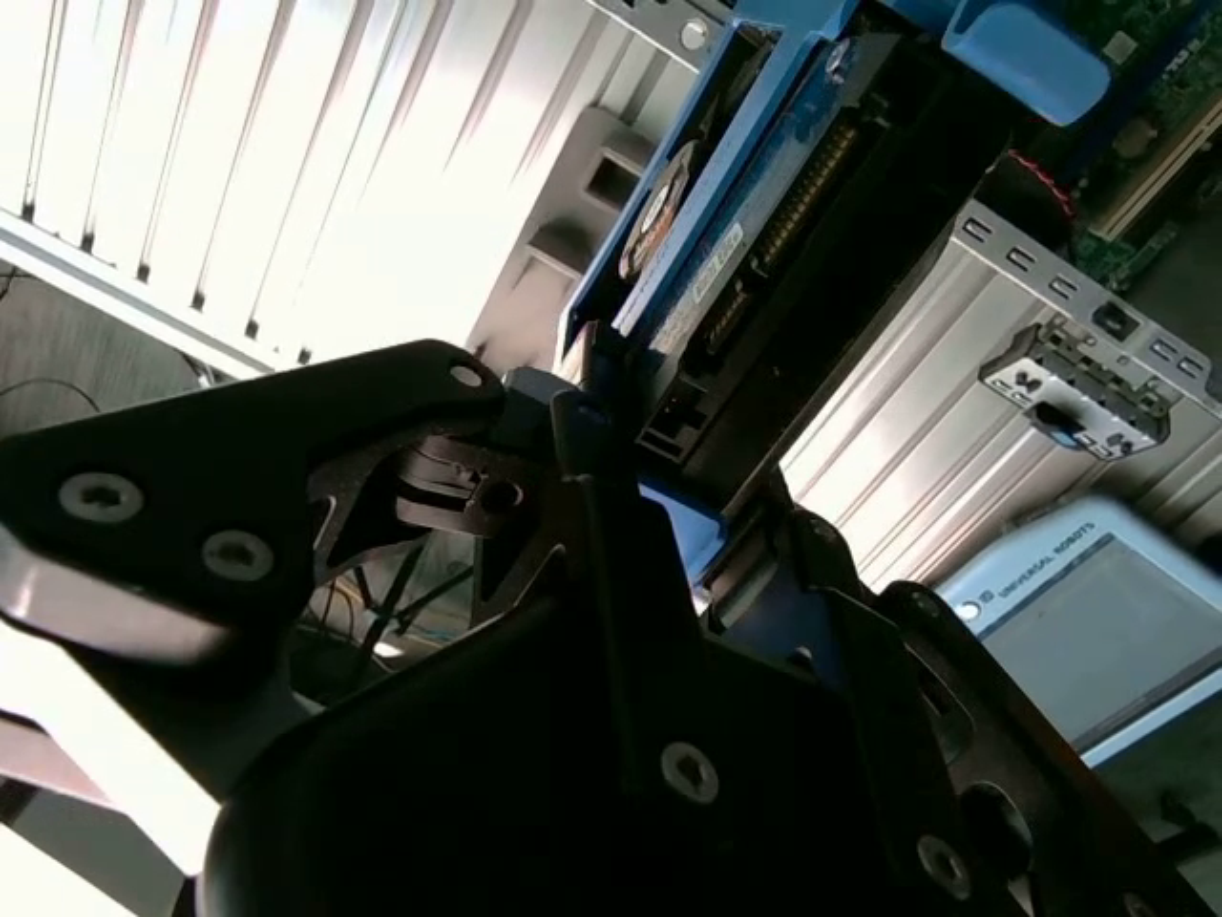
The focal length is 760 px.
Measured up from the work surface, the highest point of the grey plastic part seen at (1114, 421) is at thirteen centimetres.
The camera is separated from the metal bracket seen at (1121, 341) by thirty-one centimetres.
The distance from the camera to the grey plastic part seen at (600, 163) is forty-two centimetres.
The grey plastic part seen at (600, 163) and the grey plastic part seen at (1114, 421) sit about twenty-nine centimetres from each other.
